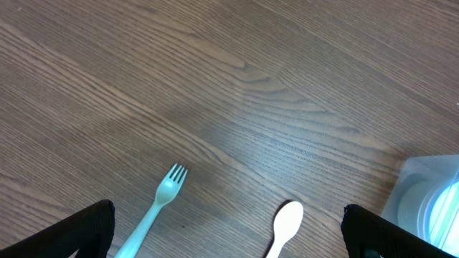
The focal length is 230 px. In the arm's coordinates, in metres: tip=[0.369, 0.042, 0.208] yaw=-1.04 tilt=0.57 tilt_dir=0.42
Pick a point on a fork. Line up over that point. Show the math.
Fork: pixel (171, 183)
Where the gripper would land: (216, 172)
Offset right in the image ≈ -0.058 m
Offset up in the image ≈ -0.014 m
Image right, in the arm's axes = (cos(yaw), sin(yaw)) = (cos(-1.04), sin(-1.04)) = (0.506, -0.862)
Image up, in the arm's axes = (-sin(yaw), cos(yaw)) = (0.862, 0.506)
Move = offset right × image right + offset up × image up = -0.058 × (0.506, -0.862) + (-0.014) × (0.862, 0.506) = (-0.041, 0.043) m
New position = tip + move = (0.369, 0.042) + (-0.041, 0.043) = (0.328, 0.085) m
Length of the move = √((-0.041)² + 0.043²) = 0.059 m
Already lined up (within 0.02 m)? 0.059 ≥ 0.02, so no
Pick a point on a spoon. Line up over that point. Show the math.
Spoon: pixel (289, 217)
Where the gripper would land: (216, 172)
Offset right in the image ≈ 0.096 m
Offset up in the image ≈ -0.058 m
Image right, in the arm's axes = (cos(yaw), sin(yaw)) = (cos(-1.04), sin(-1.04)) = (0.506, -0.862)
Image up, in the arm's axes = (-sin(yaw), cos(yaw)) = (0.862, 0.506)
Move = offset right × image right + offset up × image up = 0.096 × (0.506, -0.862) + (-0.058) × (0.862, 0.506) = (-0.001, -0.112) m
New position = tip + move = (0.369, 0.042) + (-0.001, -0.112) = (0.368, -0.070) m
Length of the move = √((-0.001)² + (-0.112)²) = 0.112 m
Already lined up (within 0.02 m)? 0.112 ≥ 0.02, so no
